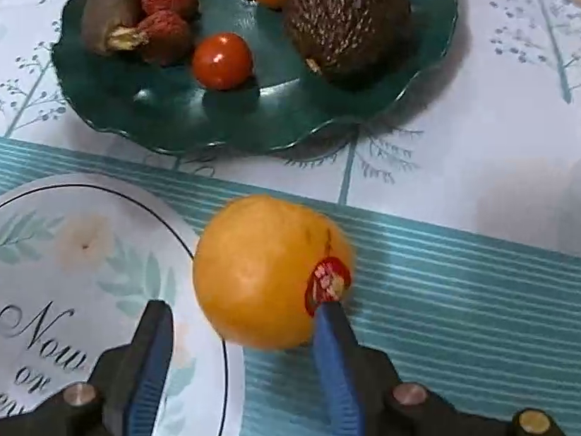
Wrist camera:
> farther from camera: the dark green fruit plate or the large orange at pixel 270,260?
The dark green fruit plate sits farther back.
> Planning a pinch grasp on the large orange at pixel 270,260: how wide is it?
Approximately 49 mm.
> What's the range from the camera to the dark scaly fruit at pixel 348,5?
162 mm, roughly.
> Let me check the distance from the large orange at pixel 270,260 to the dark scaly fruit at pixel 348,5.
It's about 110 mm.
